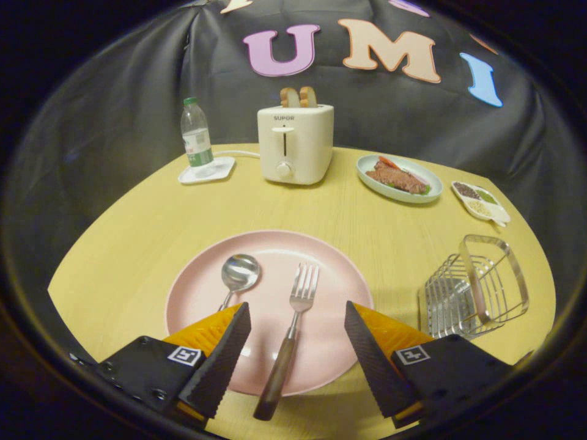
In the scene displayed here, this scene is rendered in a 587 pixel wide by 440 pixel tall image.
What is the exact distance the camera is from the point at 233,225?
0.30 metres

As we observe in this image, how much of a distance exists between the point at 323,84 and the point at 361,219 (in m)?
0.55

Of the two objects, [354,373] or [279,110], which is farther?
[279,110]

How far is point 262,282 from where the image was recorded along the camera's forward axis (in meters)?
0.21

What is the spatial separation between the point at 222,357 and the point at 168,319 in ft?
0.41

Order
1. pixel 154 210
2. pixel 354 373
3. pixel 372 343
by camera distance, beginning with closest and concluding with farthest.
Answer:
pixel 372 343 → pixel 354 373 → pixel 154 210

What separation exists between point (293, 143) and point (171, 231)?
10.50 inches

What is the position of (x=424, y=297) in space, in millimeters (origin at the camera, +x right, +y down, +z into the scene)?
(144, 97, 171)

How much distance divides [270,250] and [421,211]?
271mm

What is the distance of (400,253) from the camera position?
0.24 meters

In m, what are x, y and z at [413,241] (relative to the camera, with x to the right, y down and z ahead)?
(0.174, 0.035, 0.254)

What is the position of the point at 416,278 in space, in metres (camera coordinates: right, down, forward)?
(0.152, 0.083, 0.205)

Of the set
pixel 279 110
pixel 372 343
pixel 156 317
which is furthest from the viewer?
pixel 279 110

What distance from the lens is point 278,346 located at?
15.4cm

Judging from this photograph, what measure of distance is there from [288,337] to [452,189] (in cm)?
49.3

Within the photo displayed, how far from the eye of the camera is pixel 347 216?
306mm

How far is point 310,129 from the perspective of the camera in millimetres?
294

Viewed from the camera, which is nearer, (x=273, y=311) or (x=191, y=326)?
(x=191, y=326)

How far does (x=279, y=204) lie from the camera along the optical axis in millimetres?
338

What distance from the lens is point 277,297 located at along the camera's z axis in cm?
19.7

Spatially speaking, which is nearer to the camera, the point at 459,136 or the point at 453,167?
the point at 459,136

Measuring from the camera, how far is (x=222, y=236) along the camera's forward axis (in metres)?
0.28

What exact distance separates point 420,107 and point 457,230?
0.49 meters
